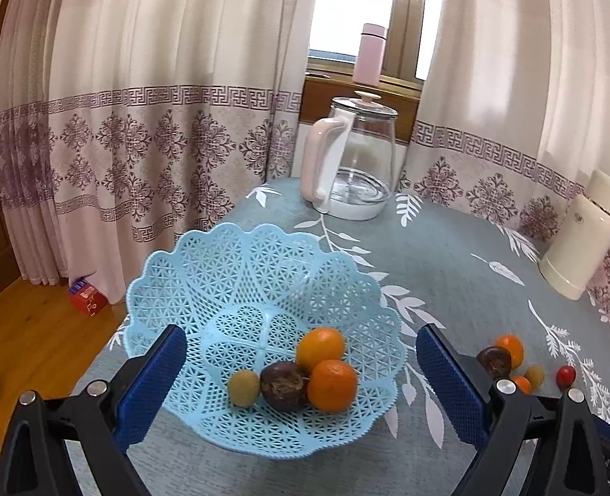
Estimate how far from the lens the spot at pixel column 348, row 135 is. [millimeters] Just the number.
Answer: 405
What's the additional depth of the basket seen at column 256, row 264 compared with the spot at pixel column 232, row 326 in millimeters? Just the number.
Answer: 43
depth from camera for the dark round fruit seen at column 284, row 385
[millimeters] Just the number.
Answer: 186
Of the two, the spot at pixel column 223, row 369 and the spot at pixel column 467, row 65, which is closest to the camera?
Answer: spot at pixel column 223, row 369
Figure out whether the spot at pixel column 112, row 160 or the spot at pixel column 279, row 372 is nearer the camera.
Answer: spot at pixel column 279, row 372
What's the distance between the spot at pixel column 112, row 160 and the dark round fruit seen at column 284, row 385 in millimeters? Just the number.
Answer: 915
